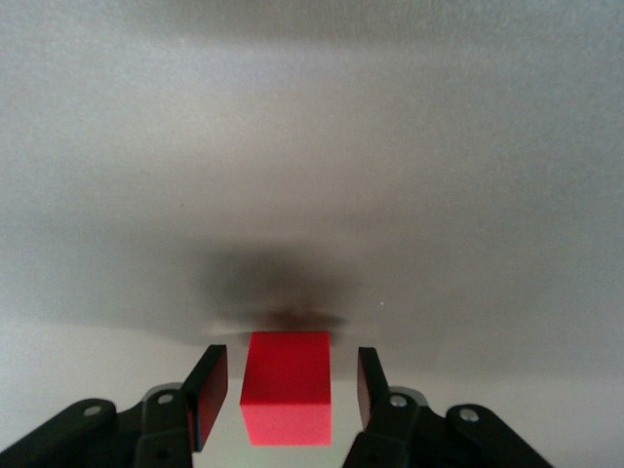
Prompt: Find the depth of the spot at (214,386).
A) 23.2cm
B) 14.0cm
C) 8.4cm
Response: B)

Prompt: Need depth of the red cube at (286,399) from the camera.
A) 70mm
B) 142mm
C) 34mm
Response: B)

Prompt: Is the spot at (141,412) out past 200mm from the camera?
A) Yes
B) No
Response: B)

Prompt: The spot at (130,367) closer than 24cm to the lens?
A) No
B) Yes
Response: B)

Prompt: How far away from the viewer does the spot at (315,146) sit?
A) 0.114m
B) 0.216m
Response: A)

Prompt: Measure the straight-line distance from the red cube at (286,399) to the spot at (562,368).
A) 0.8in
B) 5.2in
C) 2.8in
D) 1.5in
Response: B)

